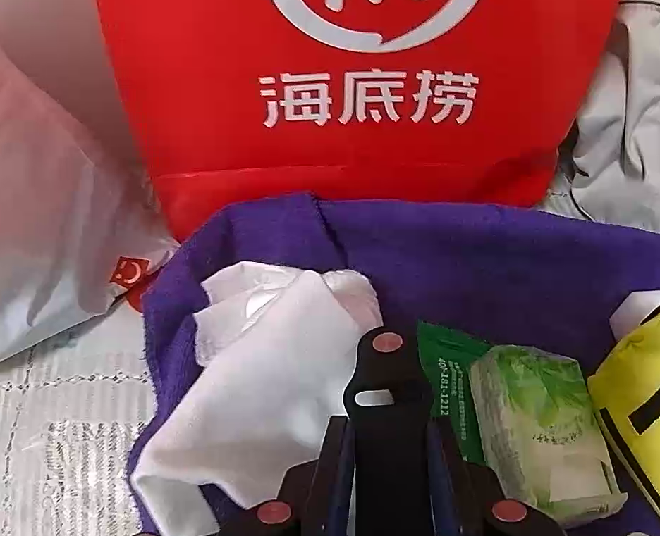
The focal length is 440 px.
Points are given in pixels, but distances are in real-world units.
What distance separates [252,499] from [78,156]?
0.585 feet

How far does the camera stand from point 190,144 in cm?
19.7

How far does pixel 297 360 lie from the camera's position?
0.442 feet

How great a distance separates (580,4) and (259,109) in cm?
15.2

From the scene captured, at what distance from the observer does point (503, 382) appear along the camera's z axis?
0.151 meters

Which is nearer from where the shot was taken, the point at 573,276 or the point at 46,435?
the point at 46,435

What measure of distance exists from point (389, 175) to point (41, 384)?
8.52 inches

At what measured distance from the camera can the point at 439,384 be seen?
0.555 feet

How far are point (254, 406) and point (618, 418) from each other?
0.151 metres

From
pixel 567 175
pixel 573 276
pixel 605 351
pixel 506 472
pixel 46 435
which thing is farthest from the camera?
pixel 567 175

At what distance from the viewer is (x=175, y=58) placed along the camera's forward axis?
6.33 inches

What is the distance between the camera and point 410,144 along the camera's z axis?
0.202 m

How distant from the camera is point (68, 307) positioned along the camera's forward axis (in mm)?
192

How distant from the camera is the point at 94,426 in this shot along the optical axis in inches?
7.03

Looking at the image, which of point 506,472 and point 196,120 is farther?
point 196,120

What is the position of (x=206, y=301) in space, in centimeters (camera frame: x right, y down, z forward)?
(-5.1, 1.3, 17.4)

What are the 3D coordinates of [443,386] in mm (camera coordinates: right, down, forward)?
(46, 48, 169)
